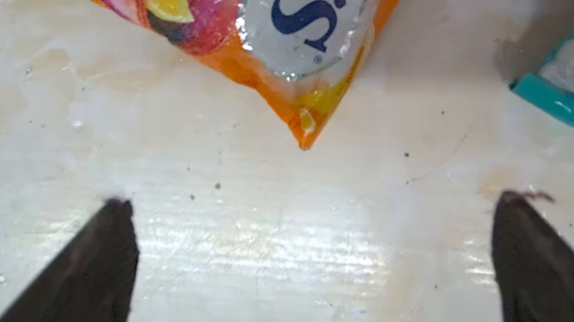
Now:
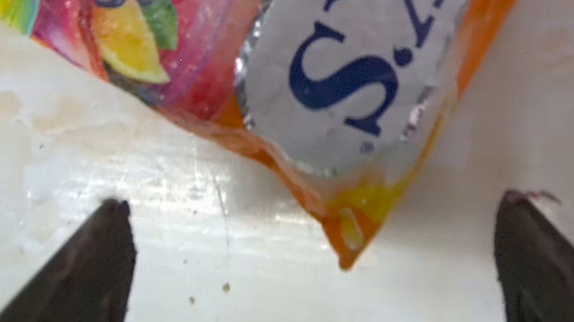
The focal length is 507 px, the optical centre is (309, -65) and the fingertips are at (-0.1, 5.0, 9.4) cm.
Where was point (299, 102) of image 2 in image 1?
[276, 29]
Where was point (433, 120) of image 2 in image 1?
[359, 45]
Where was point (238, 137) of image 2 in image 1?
[235, 64]
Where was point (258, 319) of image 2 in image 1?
[241, 205]
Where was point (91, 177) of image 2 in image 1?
[120, 110]
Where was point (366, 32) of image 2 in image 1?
out of view
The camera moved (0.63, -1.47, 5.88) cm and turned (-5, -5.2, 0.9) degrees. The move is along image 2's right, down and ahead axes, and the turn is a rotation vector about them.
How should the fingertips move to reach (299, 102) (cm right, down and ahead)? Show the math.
Match in image 1: (276, 29)
Lens distortion: small
With the camera's turn undone = (276, 29) rotated by (5, 5.2, -0.9) degrees = (323, -16)
Disparity in y = -16 - 102 = -118 px
Pixels from centre = -16 - (-65) = 49 px
Depth = (focal length * move down - pixels from centre * move ahead) / disparity = (507 * (-1.47) - 49 * 5.88) / (-118) = (-745.29 - 288.12) / (-118) = -1033.41 / (-118) = 8.8 cm
Right of the camera: about -0.2 cm
Down from the camera: about 2.7 cm
From the fingertips = (right, down, depth) - fingertips = (-0.2, 2.7, 8.8) - (-0.1, 5.0, 9.4) = (-0.1, -2.3, -0.6) cm
Between the fingers? no
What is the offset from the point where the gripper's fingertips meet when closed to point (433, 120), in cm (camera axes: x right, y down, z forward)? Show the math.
Match in image 1: (359, 45)
Lens distortion: small
With the camera's turn undone = (359, 45) rotated by (5, 5.2, -0.9) degrees = (406, -1)
Disparity in y = -1 - 120 = -121 px
Pixels from centre = -1 - (-65) = 64 px
Depth = (focal length * move down - pixels from centre * move ahead) / disparity = (507 * (-1.47) - 64 * 5.88) / (-121) = (-745.29 - 376.32) / (-121) = -1121.61 / (-121) = 9.3 cm
Right of the camera: about 2.3 cm
Down from the camera: about 3.2 cm
From the fingertips = (right, down, depth) - fingertips = (2.3, 3.2, 9.3) - (-0.1, 5.0, 9.4) = (2.4, -1.8, -0.1) cm
Between the fingers? maybe
